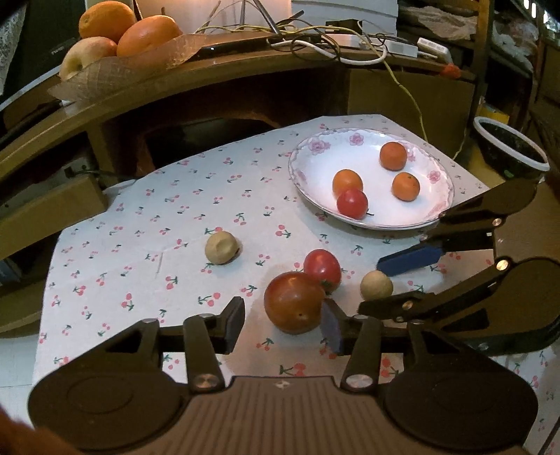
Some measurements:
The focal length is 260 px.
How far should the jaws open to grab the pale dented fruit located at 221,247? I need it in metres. 0.030 m
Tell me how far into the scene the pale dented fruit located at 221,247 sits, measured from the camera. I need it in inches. 8.2 in
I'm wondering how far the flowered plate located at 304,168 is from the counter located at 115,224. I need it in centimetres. 23.0 cm
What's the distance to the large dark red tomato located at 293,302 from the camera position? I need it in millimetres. 143 mm
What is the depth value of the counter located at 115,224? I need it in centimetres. 26.4 cm
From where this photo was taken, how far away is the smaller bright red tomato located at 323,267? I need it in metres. 0.188 m
